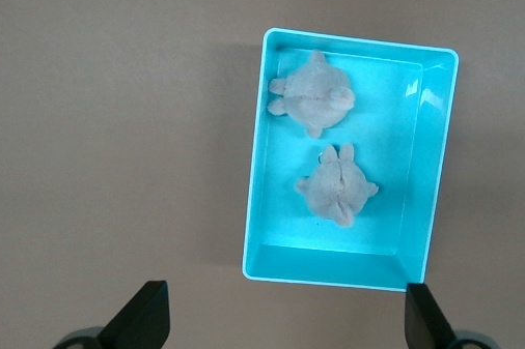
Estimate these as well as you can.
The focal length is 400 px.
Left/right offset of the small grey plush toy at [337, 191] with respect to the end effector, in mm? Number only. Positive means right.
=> +44
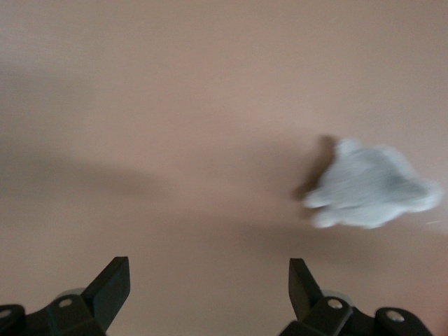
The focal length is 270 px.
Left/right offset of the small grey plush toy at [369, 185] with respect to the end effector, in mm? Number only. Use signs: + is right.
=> +164
